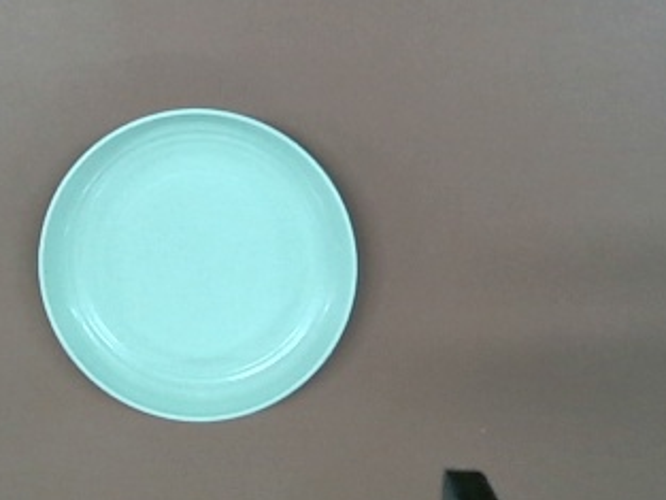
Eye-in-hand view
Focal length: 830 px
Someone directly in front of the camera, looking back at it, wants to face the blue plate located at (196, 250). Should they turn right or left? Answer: right
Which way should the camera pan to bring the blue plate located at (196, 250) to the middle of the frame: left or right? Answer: left
